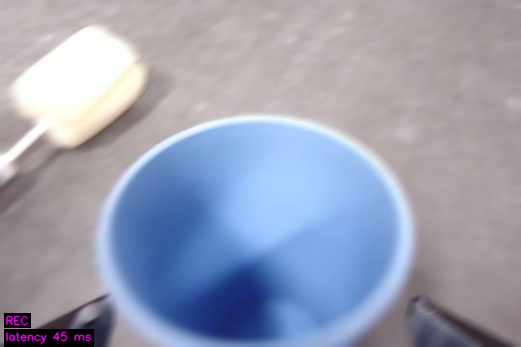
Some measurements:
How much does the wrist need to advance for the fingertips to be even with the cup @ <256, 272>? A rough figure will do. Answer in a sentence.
The fingertips would draw even with the cup @ <256, 272> after a forward move of 5 centimetres.

